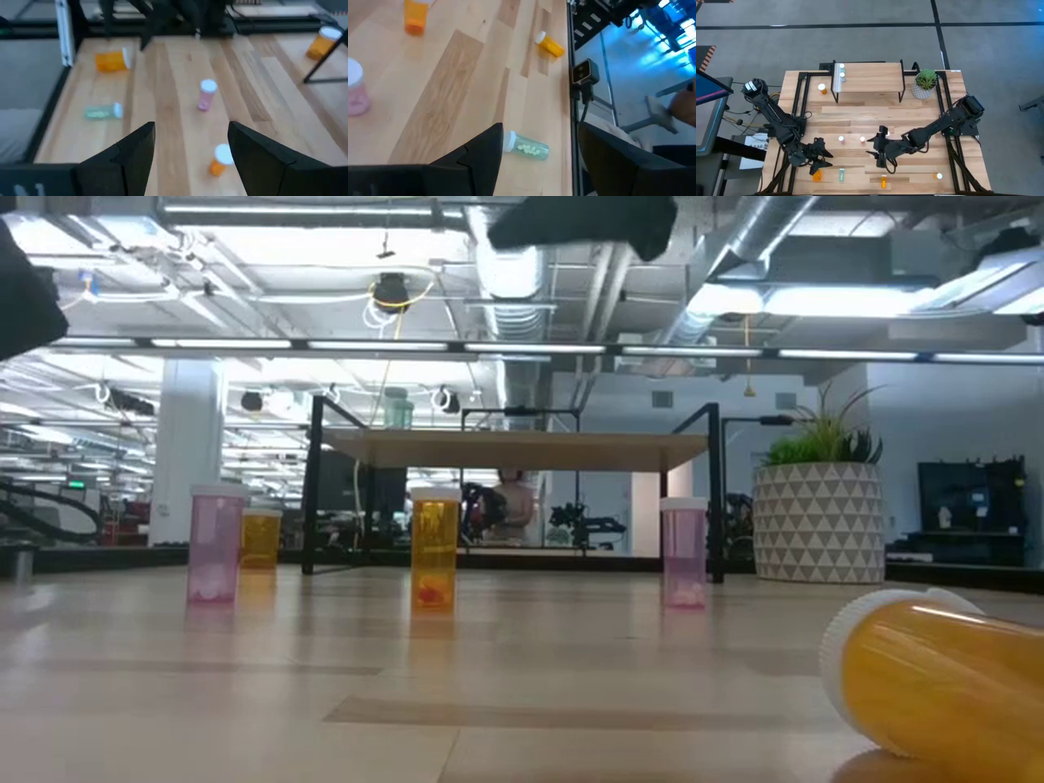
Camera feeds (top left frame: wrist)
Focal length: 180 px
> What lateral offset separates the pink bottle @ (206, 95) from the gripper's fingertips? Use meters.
Right: 0.041 m.
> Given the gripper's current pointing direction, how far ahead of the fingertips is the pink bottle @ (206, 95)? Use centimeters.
18.5 cm.
